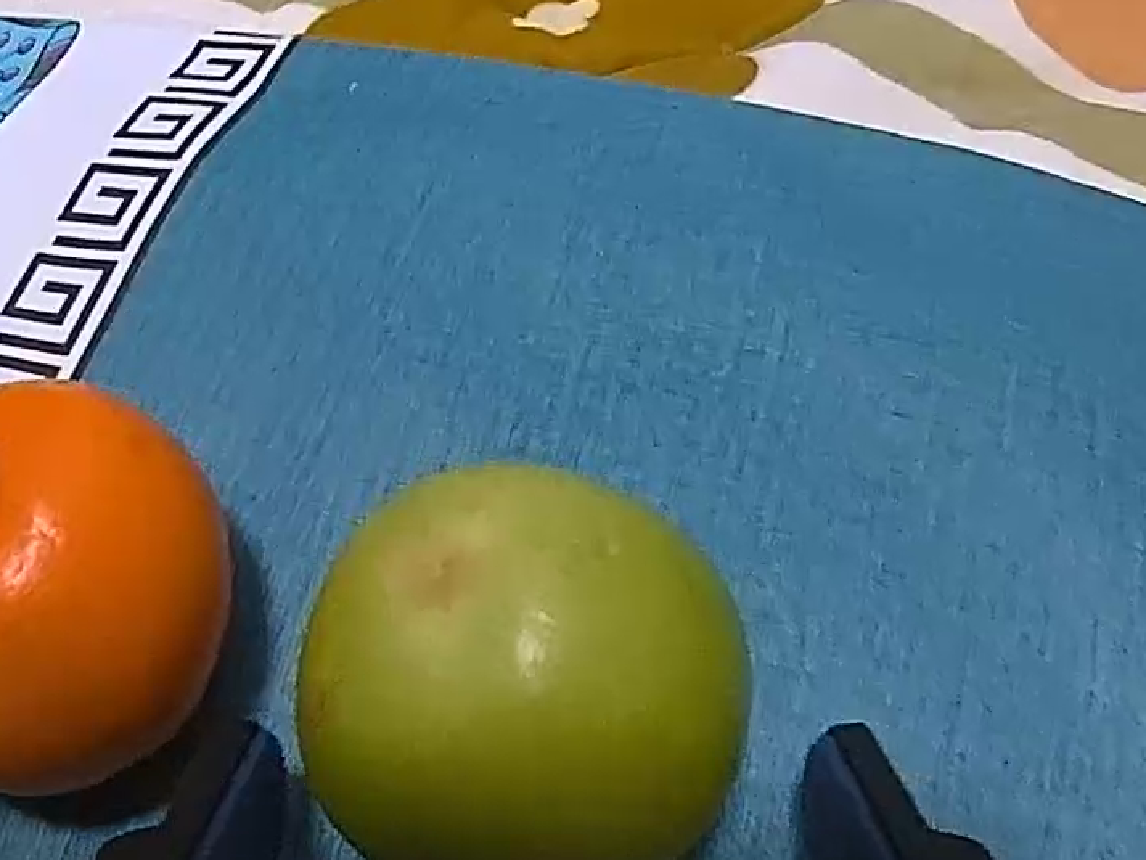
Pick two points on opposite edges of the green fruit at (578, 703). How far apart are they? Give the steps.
Real span ~ 4.8 cm
Edge pixels: (302, 645), (743, 738)
Span in the image = sqrt((743 - 302)**2 + (738 - 645)**2) = 451 px
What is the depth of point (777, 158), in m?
0.187
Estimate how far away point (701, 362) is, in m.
0.162
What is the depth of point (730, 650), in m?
0.102
